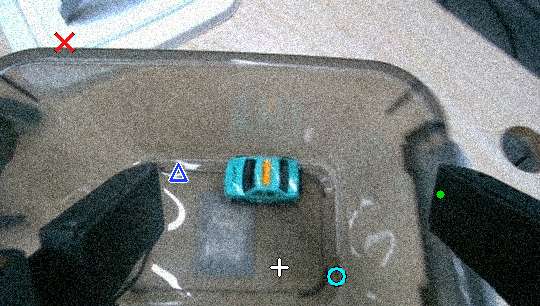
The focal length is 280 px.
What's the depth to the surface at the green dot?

8.1 centimeters

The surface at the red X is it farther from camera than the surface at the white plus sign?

Yes

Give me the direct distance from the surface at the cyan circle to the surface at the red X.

35.2 centimeters

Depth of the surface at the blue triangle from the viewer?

25.2 centimeters

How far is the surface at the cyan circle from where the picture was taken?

23.1 centimeters

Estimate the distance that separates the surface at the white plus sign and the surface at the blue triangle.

12.1 centimeters

